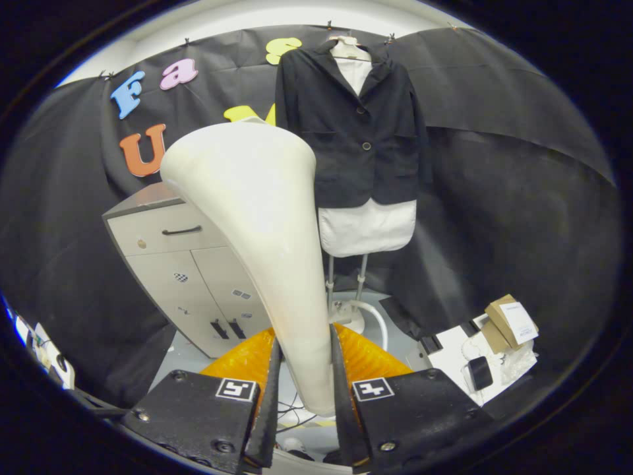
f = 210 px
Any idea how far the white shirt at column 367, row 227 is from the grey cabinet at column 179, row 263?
Taking depth into account, the white shirt at column 367, row 227 and the grey cabinet at column 179, row 263 are 533 millimetres apart.

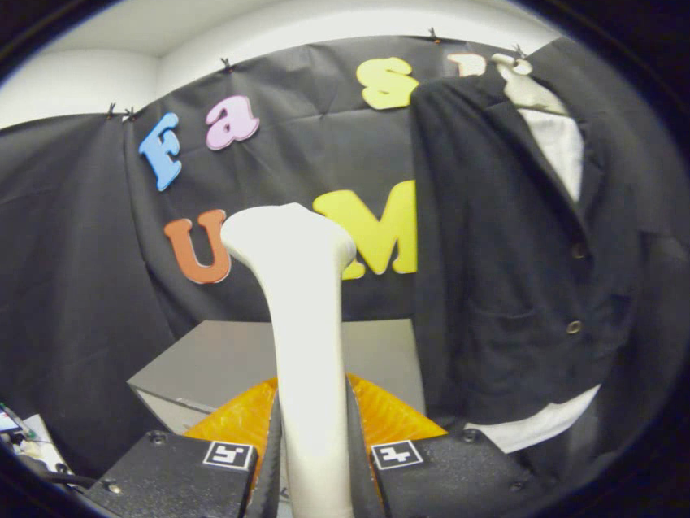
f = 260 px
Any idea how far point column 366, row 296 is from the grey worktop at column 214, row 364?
Taking depth into account, point column 366, row 296 and the grey worktop at column 214, row 364 are 537 millimetres apart.

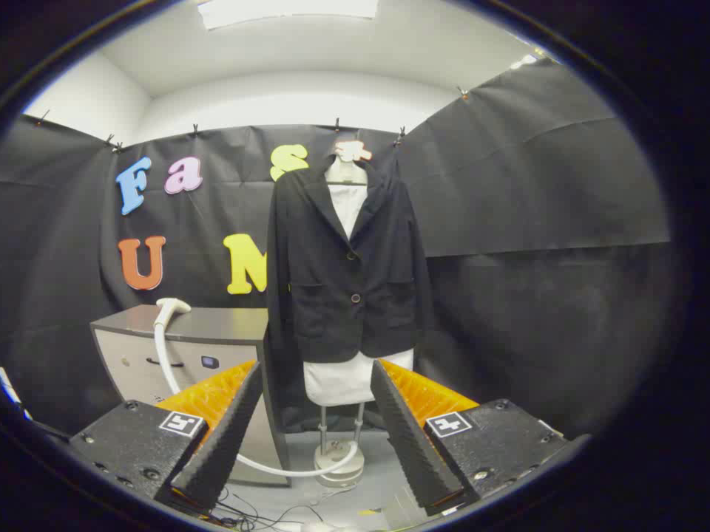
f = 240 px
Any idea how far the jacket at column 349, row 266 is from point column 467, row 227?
Taking depth into account, the jacket at column 349, row 266 and point column 467, row 227 are 491 millimetres apart.

